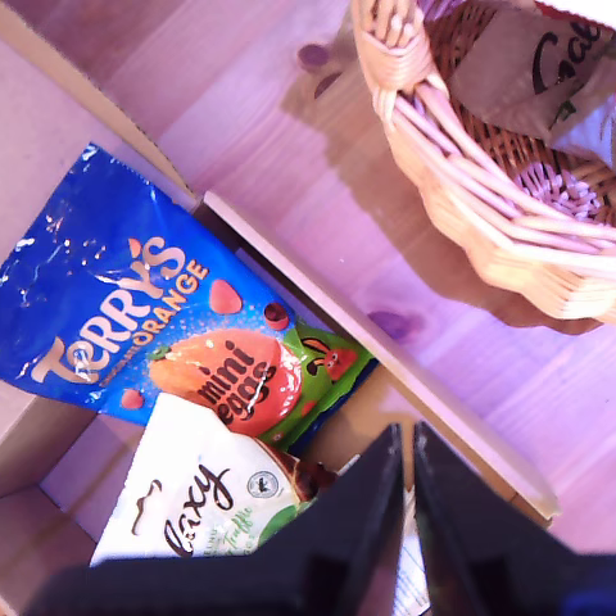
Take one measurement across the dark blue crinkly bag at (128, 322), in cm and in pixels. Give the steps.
Actual size ≈ 15.1 cm
Edges: (17, 242), (293, 442)
Size in pixels = √((293 − 17)² + (442 − 242)²) = 341 px
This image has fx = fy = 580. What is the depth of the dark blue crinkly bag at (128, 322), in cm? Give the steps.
Distance = focal length × actual size / size in pixels = 580 × 15.1 / 341 = 25.7 cm
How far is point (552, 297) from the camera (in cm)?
21.3
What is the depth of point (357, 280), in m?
0.309
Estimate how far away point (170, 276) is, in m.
0.248
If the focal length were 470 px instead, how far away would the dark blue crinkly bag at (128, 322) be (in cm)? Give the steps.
Distance = focal length × actual size / size in pixels = 470 × 15.1 / 341 = 20.8 cm
